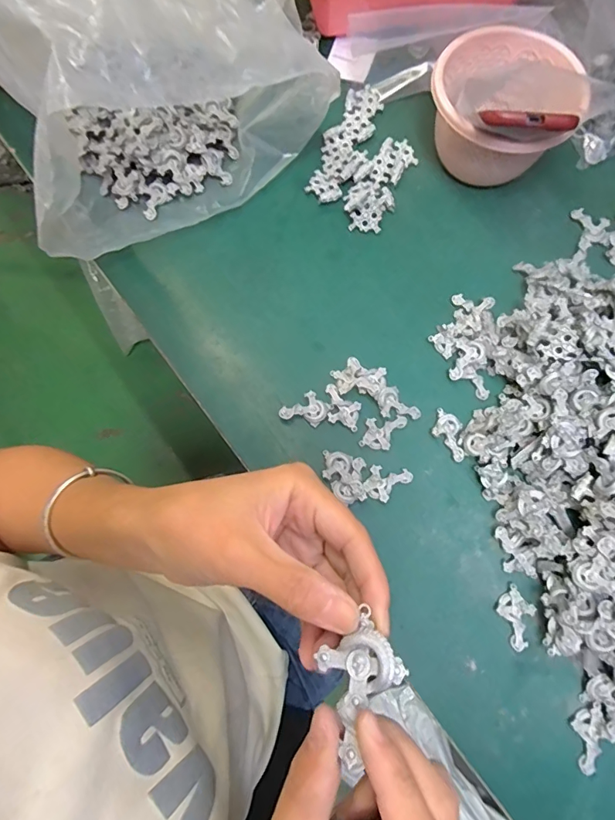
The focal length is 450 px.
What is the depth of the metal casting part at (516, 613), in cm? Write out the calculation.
Edge pixels: (504, 592), (527, 647)
Real size ≈ 5.1 cm
Size in pixels = √((527 − 504)² + (647 − 592)²) = 60 px
Distance = focal length × real size ÷ size in pixels = 450 × 5.1 ÷ 60 = 38.2 cm
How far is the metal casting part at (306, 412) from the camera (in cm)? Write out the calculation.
Edge pixels: (278, 414), (332, 407)
Real size ≈ 5.2 cm
Size in pixels = √((332 − 278)² + (414 − 407)²) = 54 px
Distance = focal length × real size ÷ size in pixels = 450 × 5.2 ÷ 54 = 43.3 cm
